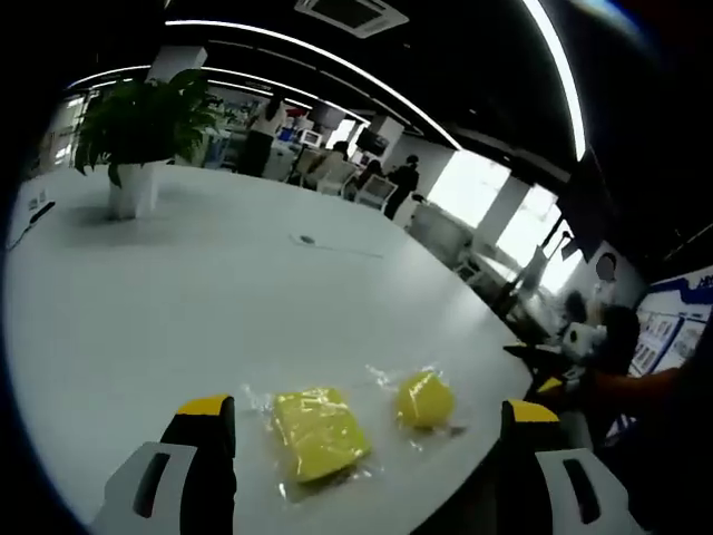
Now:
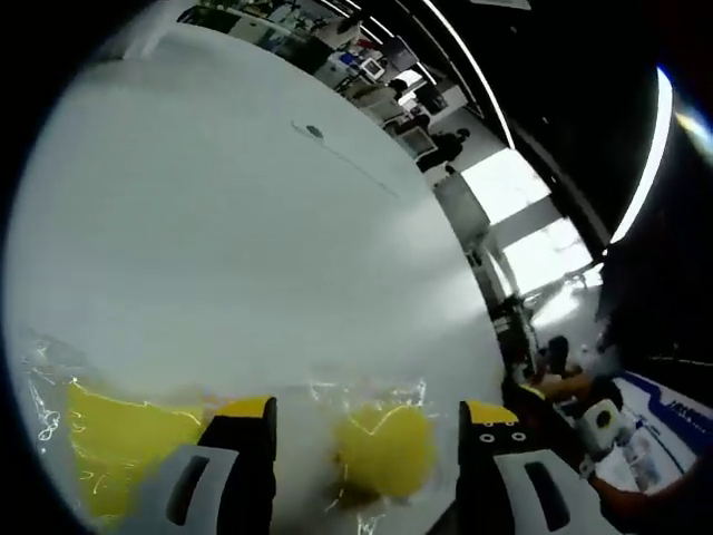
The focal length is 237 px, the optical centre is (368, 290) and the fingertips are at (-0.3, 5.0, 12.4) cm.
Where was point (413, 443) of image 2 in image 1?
[442, 392]
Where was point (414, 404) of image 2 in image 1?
[438, 373]
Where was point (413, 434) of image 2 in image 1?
[441, 388]
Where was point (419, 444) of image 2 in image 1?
[447, 392]
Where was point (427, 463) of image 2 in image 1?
[456, 403]
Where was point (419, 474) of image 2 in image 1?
[450, 409]
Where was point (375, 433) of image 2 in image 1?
[415, 392]
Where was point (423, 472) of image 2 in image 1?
[453, 408]
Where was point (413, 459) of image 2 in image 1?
[444, 402]
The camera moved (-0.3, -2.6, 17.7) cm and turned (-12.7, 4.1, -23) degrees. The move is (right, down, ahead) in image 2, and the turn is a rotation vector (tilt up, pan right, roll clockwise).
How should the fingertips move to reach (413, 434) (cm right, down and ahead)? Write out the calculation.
Match in image 1: (441, 388)
Lens distortion: too large to triangulate
Depth ≈ 14.8 cm
Right of the camera ≈ 3.3 cm
Down from the camera ≈ 10.5 cm
Offset = (right, down, depth) − fingertips = (3.3, 10.5, 14.8) − (-0.3, 5.0, 12.4) = (3.6, 5.5, 2.4) cm
Is that point where the fingertips would close? no
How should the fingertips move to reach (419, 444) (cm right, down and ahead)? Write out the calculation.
Match in image 1: (447, 392)
Lens distortion: too large to triangulate
Depth ≈ 14.7 cm
Right of the camera ≈ 3.8 cm
Down from the camera ≈ 11.5 cm
Offset = (right, down, depth) − fingertips = (3.8, 11.5, 14.7) − (-0.3, 5.0, 12.4) = (4.1, 6.5, 2.3) cm
Is that point where the fingertips would close? no
